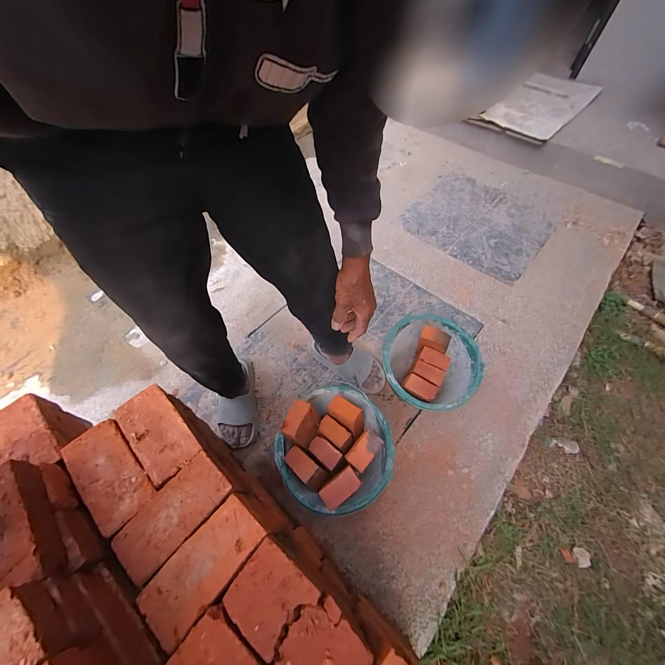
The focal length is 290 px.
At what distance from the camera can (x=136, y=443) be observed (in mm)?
466

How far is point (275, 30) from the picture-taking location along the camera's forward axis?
0.573ft

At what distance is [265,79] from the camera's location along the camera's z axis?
0.200m

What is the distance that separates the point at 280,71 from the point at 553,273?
1.288 metres

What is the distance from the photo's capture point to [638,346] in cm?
99.9

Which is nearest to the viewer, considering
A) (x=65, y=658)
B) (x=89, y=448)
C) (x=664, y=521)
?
(x=65, y=658)

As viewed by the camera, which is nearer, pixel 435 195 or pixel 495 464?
pixel 495 464

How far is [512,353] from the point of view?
96.9 cm

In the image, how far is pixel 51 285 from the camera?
1.122 m

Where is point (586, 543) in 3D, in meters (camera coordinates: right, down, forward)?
(0.653, 0.542, 0.749)

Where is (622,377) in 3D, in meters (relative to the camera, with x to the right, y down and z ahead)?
(0.973, 0.152, 0.978)

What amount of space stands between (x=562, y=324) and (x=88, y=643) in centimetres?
131.0

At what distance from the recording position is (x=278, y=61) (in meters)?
0.190

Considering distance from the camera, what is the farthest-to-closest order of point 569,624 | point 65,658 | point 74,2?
point 569,624 > point 65,658 > point 74,2

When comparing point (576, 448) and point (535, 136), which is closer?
point (576, 448)

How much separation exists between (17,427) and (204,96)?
0.604 metres

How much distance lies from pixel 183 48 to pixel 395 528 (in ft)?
2.944

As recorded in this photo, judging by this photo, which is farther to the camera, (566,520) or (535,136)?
(535,136)

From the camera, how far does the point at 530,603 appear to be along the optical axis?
2.290 ft

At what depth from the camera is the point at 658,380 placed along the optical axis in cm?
96.4

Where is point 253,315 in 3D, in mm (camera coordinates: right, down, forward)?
(-289, -62, 1075)

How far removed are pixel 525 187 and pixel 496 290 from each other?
71.3 cm

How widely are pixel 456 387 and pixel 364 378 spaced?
0.262 meters
